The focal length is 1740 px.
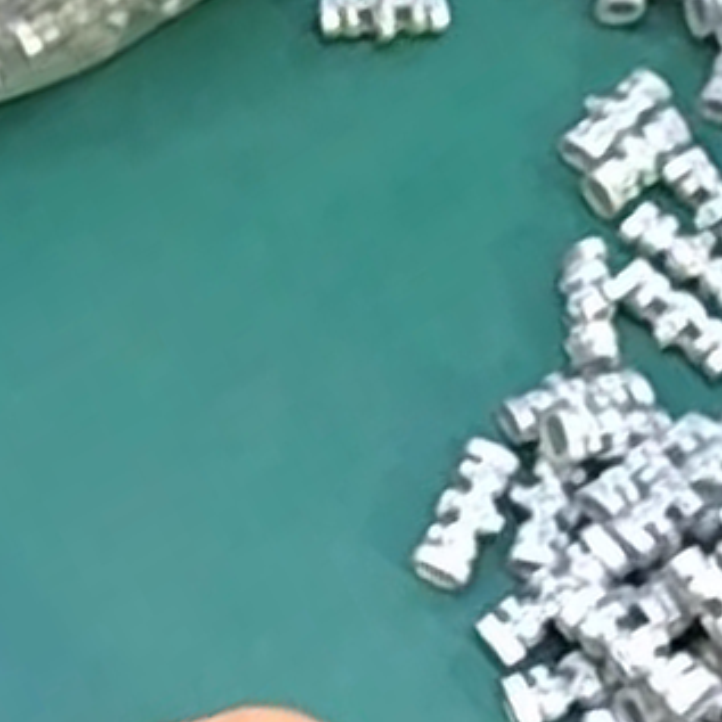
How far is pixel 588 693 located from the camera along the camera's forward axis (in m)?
0.312

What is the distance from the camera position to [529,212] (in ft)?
1.258

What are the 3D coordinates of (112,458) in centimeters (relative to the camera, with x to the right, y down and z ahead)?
(-4.9, 1.9, 33.8)

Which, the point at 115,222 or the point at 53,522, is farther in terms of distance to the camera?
the point at 115,222

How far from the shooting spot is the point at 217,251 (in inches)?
14.47

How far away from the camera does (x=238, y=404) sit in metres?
0.348

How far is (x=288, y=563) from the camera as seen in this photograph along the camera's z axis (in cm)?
33.0

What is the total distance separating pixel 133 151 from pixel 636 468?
131mm

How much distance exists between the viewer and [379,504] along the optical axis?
339mm

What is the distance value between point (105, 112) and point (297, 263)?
0.057 meters

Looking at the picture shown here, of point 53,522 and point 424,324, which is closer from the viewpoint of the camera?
point 53,522

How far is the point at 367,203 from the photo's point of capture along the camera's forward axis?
1.252 ft

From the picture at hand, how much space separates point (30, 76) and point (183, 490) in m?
0.106

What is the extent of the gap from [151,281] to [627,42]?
0.132 m

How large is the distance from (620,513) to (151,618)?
8.9cm

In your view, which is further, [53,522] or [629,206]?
[629,206]

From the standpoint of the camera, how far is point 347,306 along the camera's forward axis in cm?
36.4

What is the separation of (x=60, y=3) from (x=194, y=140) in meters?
0.044

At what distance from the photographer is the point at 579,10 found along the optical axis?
0.418m

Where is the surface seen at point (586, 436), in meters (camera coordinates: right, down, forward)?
(0.043, 0.014, 0.334)

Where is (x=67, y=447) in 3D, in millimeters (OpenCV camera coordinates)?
(-57, 17, 338)
